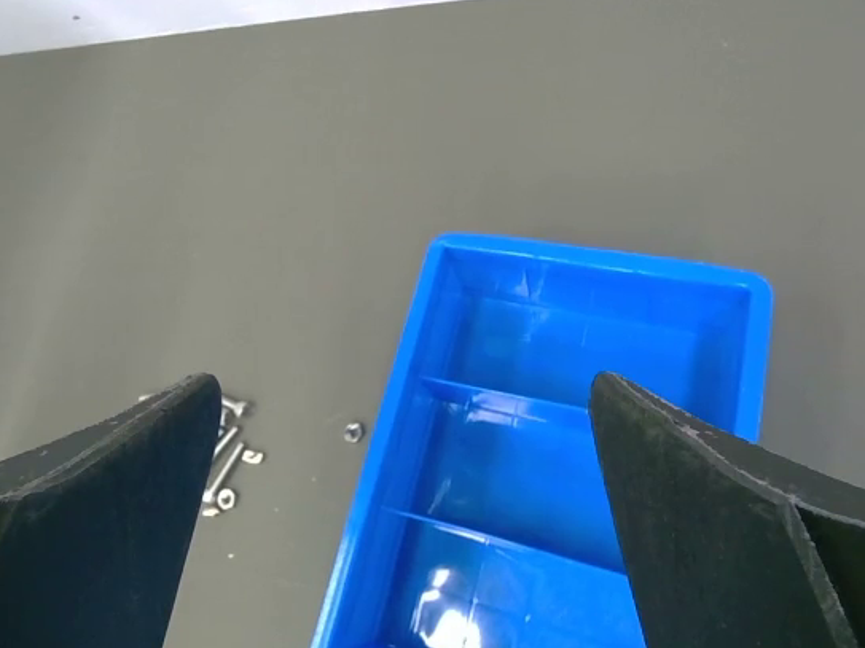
<question>How far should the end effector advance along its axis to be level with the stray nut near (352,429)?</question>
<answer>about 142mm</answer>
<question>For alignment with the stray nut near (352,429), is a rightward move of the end effector required? Yes or no?</question>
<answer>no</answer>
